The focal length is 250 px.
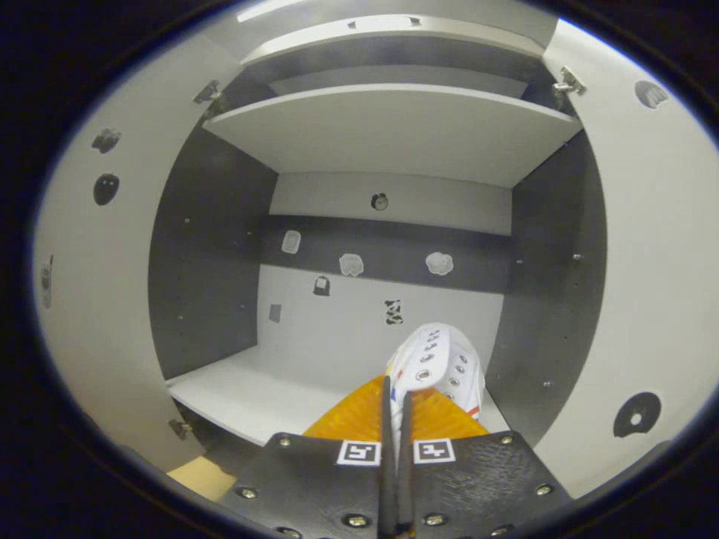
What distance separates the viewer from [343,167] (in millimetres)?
450

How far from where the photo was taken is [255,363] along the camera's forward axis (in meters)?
0.432

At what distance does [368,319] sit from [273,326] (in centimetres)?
21.9

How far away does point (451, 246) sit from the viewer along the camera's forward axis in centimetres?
41.7

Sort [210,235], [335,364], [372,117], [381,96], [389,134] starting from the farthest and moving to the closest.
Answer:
[335,364] → [210,235] → [389,134] → [372,117] → [381,96]

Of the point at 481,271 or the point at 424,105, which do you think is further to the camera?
the point at 481,271

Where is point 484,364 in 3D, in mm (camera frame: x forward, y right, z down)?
(389, 237, 212)

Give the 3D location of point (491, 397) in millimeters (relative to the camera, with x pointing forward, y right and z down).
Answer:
(322, 226, 262)

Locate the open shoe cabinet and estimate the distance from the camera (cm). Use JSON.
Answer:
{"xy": [392, 127], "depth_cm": 28.1}

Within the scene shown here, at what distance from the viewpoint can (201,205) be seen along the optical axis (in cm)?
31.2

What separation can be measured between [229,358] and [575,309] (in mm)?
572

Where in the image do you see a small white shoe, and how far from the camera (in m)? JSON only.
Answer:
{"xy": [437, 363], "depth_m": 0.129}

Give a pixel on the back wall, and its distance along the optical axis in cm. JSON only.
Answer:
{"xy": [377, 314], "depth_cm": 44.9}

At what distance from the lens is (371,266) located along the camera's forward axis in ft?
1.487

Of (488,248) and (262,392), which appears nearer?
(262,392)

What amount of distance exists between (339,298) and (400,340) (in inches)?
5.90

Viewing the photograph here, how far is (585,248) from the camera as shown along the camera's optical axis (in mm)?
151

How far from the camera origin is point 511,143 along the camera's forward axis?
9.54 inches

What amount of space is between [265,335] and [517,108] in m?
0.642

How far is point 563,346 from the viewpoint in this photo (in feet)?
0.533
